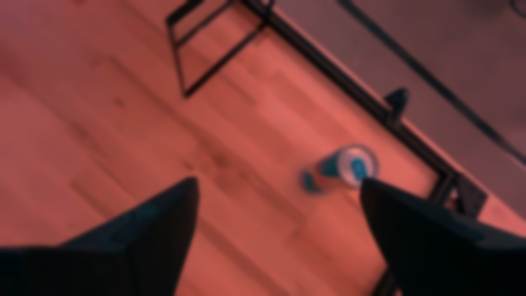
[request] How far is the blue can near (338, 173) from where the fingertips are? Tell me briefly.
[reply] About 20.9 centimeters.
